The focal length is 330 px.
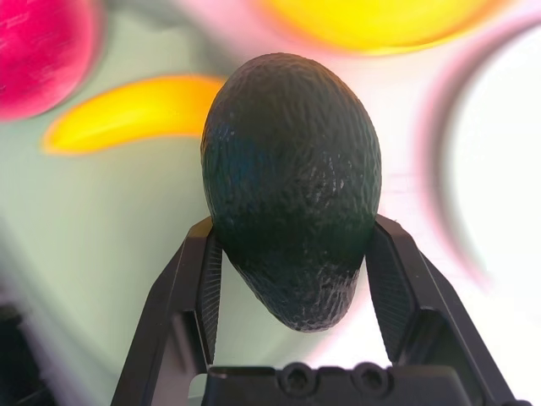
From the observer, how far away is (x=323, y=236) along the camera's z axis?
10.0cm

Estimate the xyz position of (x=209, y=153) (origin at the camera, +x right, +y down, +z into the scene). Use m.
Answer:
(-0.018, -0.015, 0.104)

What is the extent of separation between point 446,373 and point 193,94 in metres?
0.210

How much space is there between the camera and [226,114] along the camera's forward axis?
0.098 metres

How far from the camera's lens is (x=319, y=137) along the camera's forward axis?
92mm

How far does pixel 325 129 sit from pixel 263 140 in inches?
0.68

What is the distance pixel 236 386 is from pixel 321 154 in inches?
2.36

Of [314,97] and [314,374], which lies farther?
[314,97]

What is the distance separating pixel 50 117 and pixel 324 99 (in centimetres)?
22.2

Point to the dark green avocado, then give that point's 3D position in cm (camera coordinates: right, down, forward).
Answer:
(292, 181), at (0.7, -0.6, 9.2)

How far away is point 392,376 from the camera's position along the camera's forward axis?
62mm

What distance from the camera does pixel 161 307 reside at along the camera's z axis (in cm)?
8.3

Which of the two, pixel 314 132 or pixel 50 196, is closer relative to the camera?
pixel 314 132

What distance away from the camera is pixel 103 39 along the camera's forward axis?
246mm

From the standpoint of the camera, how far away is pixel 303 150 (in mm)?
91

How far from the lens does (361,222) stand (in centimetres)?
10.6

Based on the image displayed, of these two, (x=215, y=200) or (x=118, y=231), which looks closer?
(x=215, y=200)

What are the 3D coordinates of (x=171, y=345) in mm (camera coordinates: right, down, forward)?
(-22, 33, 77)
